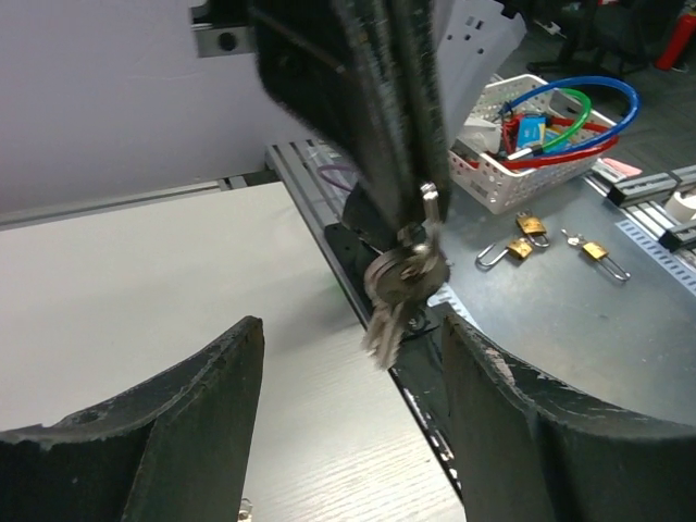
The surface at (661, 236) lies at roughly 718 mm from the camera.
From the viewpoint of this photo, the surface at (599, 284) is 641 mm away.
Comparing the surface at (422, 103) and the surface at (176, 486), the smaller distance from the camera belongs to the surface at (176, 486).
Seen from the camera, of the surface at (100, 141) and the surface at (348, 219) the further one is the surface at (100, 141).
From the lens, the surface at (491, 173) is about 678 mm away.
